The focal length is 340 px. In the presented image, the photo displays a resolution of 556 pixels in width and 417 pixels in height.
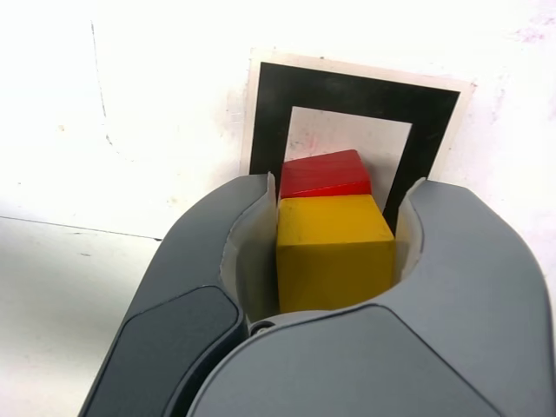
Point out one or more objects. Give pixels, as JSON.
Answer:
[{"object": "yellow cube", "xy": [334, 251]}]

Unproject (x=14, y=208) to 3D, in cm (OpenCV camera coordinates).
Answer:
(-15.9, -0.1, 20.5)

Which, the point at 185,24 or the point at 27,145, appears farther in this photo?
the point at 27,145

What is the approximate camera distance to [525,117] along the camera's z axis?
0.551ft

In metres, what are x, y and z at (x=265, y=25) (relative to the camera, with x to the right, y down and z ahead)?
(-0.005, -0.083, 0.153)

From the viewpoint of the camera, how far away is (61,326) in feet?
0.836

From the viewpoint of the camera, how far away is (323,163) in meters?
0.169

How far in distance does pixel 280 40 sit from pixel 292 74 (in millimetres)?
16

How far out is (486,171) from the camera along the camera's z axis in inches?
7.18

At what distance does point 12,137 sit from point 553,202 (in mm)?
303

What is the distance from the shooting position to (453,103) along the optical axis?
0.166 m

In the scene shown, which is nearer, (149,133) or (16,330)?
(149,133)

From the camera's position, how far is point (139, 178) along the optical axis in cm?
19.2

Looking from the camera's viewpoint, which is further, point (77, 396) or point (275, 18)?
point (77, 396)

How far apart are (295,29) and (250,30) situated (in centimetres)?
2.1

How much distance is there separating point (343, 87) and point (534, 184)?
12.1 centimetres

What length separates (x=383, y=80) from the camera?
0.162 meters

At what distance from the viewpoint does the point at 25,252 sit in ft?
0.726
